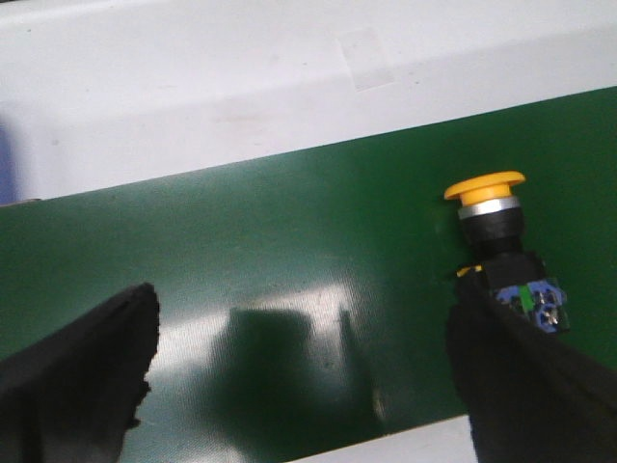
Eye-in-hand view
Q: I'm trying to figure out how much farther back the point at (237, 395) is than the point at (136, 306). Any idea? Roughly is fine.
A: 0.13 m.
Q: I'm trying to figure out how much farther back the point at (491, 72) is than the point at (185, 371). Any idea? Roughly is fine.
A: 0.12 m.
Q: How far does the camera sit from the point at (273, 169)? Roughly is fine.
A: 0.26 m.
